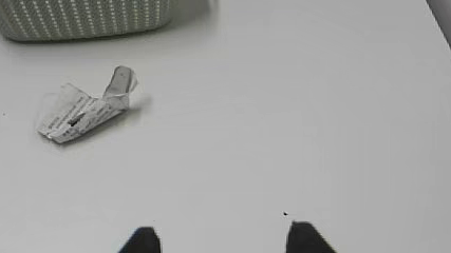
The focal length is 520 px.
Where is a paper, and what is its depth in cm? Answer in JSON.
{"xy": [77, 113], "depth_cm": 42.8}
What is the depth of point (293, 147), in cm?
43.1
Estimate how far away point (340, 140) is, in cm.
43.5
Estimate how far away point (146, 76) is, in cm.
48.1
